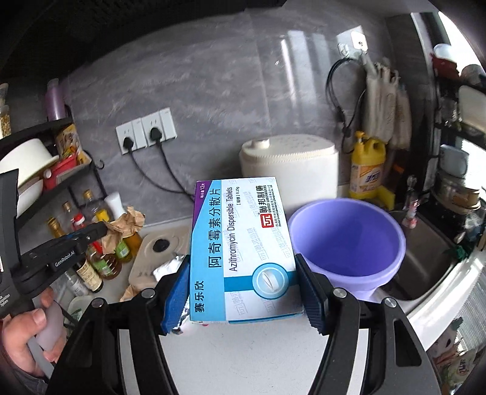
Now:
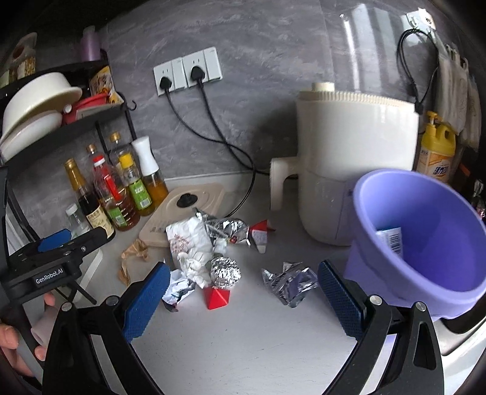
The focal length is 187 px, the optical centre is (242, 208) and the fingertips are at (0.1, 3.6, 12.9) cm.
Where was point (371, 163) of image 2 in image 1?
[301, 200]
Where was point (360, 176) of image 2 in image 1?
[292, 213]
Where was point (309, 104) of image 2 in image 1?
[249, 167]
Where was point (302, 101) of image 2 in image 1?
[244, 163]
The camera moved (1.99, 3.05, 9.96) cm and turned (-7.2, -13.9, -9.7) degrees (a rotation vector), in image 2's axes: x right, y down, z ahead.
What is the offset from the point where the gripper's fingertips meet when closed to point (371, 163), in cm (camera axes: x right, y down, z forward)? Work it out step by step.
In image 1: (301, 200)
Lens distortion: too large to triangulate
Depth ≈ 19.7 cm
Right of the camera ≈ 16.8 cm
Down from the camera ≈ -5.9 cm
Offset = (right, down, depth) − fingertips = (16.8, -5.9, 19.7) − (0.1, 3.6, 12.9) = (16.7, -9.5, 6.8) cm
Between the fingers? no
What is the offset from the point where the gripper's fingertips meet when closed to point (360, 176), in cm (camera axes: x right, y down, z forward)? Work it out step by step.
In image 1: (292, 213)
Lens distortion: too large to triangulate
Depth ≈ 21.1 cm
Right of the camera ≈ 15.7 cm
Down from the camera ≈ -4.3 cm
Offset = (right, down, depth) − fingertips = (15.7, -4.3, 21.1) − (0.1, 3.6, 12.9) = (15.6, -7.9, 8.2) cm
Between the fingers? no
